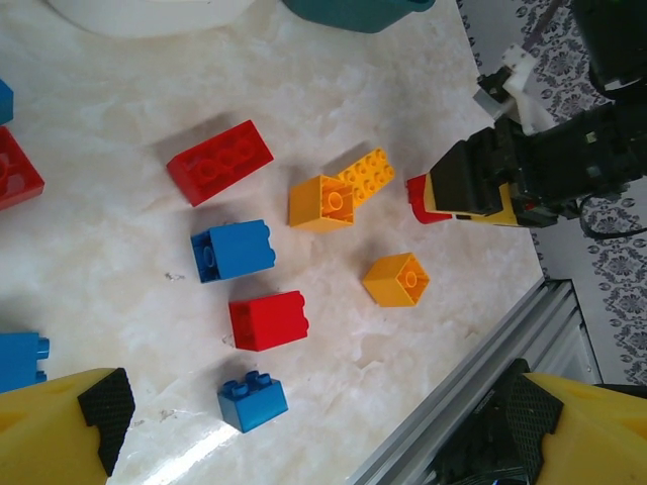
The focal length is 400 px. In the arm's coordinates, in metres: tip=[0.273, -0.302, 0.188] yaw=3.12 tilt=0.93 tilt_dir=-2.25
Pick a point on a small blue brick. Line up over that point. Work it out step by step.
Small blue brick: at (253, 401)
Spot straight below the gripper: (126, 359)
Gap right in the image ≈ 0.065 m
Gap up in the image ≈ -0.025 m
Image right, in the arm's axes = (cos(yaw), sin(yaw)) = (cos(3.12), sin(3.12)) = (-1.000, 0.022)
Image up, in the arm's axes = (-sin(yaw), cos(yaw)) = (-0.022, -1.000)
Move = gap right × image right + gap up × image up = 0.065 × (-1.000, 0.022) + (-0.025) × (-0.022, -1.000) = (-0.064, 0.026) m
Goal = tip + move = (0.273, -0.302) + (-0.064, 0.026) = (0.209, -0.276) m
Length of the move = √((-0.064)² + 0.026²) = 0.069 m
Lined up to begin with (within 0.02 m)? 0.069 ≥ 0.02, so no
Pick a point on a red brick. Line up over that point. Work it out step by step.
Red brick: at (267, 319)
Spot straight below the gripper: (126, 359)
Gap right in the image ≈ 0.072 m
Gap up in the image ≈ 0.024 m
Image right, in the arm's axes = (cos(yaw), sin(yaw)) = (cos(3.12), sin(3.12)) = (-1.000, 0.022)
Image up, in the arm's axes = (-sin(yaw), cos(yaw)) = (-0.022, -1.000)
Move = gap right × image right + gap up × image up = 0.072 × (-1.000, 0.022) + 0.024 × (-0.022, -1.000) = (-0.073, -0.022) m
Goal = tip + move = (0.273, -0.302) + (-0.073, -0.022) = (0.200, -0.324) m
Length of the move = √((-0.073)² + (-0.022)²) = 0.076 m
Lined up to begin with (within 0.02 m)? 0.076 ≥ 0.02, so no
